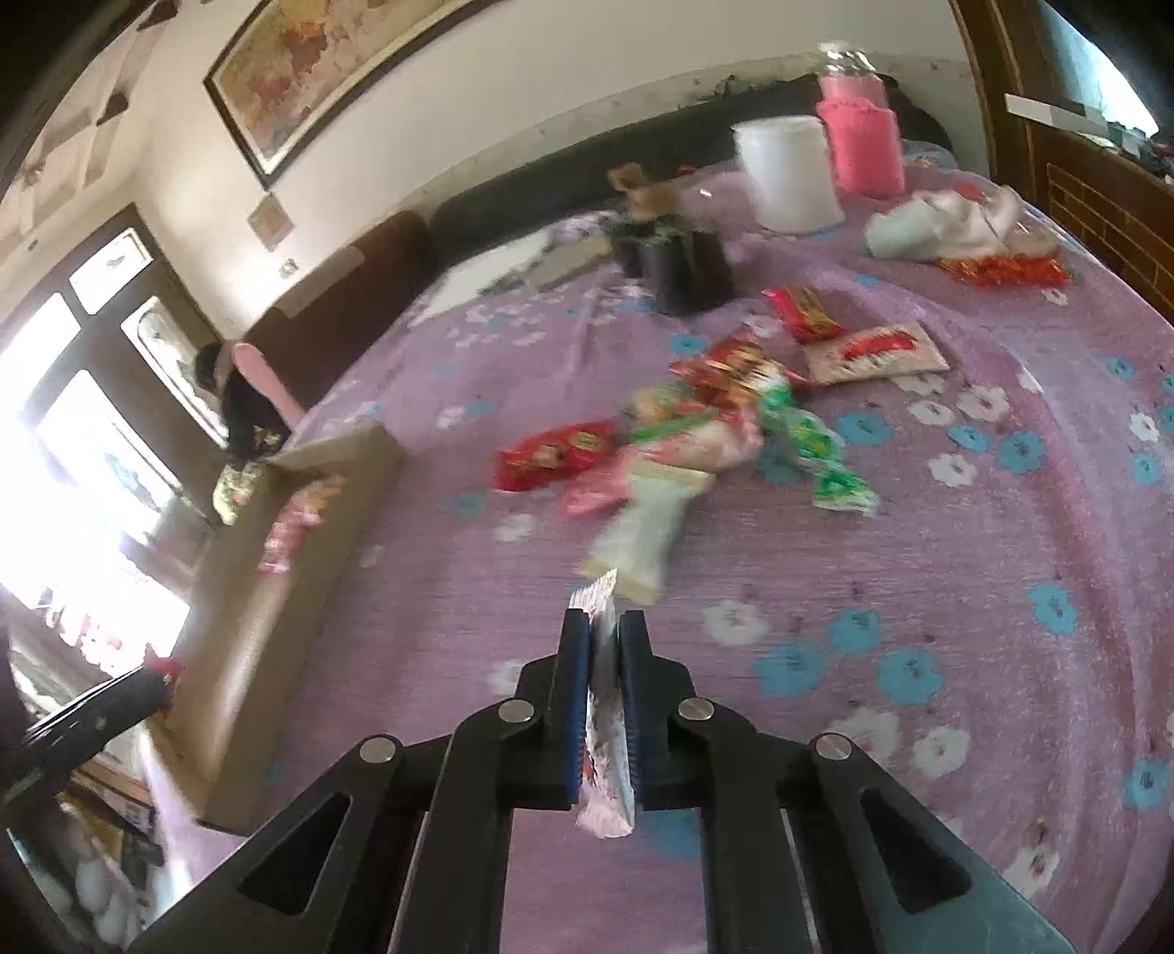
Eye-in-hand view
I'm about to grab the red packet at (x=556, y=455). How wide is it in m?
0.026
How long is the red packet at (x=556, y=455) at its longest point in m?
0.064
